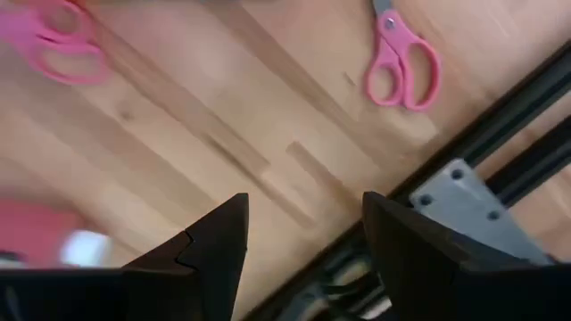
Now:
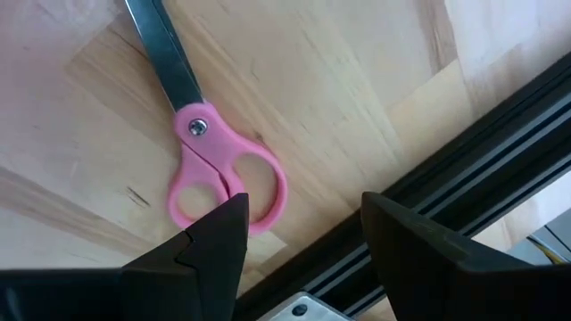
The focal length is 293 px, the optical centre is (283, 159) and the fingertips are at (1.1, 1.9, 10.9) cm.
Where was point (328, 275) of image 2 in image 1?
[478, 145]
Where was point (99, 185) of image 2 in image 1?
[330, 70]
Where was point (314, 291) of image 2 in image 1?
[468, 160]
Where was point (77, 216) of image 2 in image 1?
[315, 92]
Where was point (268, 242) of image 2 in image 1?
[426, 126]
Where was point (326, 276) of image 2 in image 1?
[476, 146]
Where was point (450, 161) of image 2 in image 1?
out of view
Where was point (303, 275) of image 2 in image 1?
[454, 150]
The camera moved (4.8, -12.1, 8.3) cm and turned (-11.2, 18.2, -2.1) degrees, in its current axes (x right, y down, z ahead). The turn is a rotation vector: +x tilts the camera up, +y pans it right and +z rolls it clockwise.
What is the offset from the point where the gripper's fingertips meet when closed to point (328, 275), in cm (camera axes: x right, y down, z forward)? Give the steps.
Same point in image 1: (478, 145)
Lens distortion: small
Corrected for the turn = (478, 145) rotated by (11.2, -18.2, 2.1) degrees = (368, 97)
Disparity in y = 97 − 275 = -178 px
Pixels from centre = 97 − 159 = -62 px
Depth = (focal length × move down − pixels from centre × move ahead) / disparity = (293 × (-12.1) − (-62) × 8.3) / (-178) = (-3545.3 − (-514.6)) / (-178) = -3030.7 / (-178) = 17.0 cm
Right of the camera = (x − centre x) × depth / focal length = (328 − 283) × 17.0 / 293 = 2.6 cm
Down from the camera = (y − centre y) × depth / focal length = (275 − 159) × 17.0 / 293 = 6.7 cm
From the fingertips = (right, down, depth) − fingertips = (2.6, 6.7, 17.0) − (1.1, 1.9, 10.9) = (1.5, 4.8, 6.1) cm
Between the fingers? no
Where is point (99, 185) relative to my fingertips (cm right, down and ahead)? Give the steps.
Same point in image 1: (330, 70)
Lens distortion: small
Corrected for the turn = (330, 70) rotated by (11.2, -18.2, 2.1) degrees = (240, 3)
Disparity in y = 3 − 185 = -182 px
Pixels from centre = 3 − 159 = -156 px
Depth = (focal length × move down − pixels from centre × move ahead) / disparity = (293 × (-12.1) − (-156) × 8.3) / (-182) = (-3545.3 − (-1294.8)) / (-182) = -2250.5 / (-182) = 12.4 cm
Right of the camera = (x − centre x) × depth / focal length = (99 − 283) × 12.4 / 293 = -7.8 cm
Down from the camera = (y − centre y) × depth / focal length = (185 − 159) × 12.4 / 293 = 1.1 cm
From the fingertips = (right, down, depth) − fingertips = (-7.8, 1.1, 12.4) − (1.1, 1.9, 10.9) = (-8.9, -0.8, 1.5) cm
Between the fingers? no
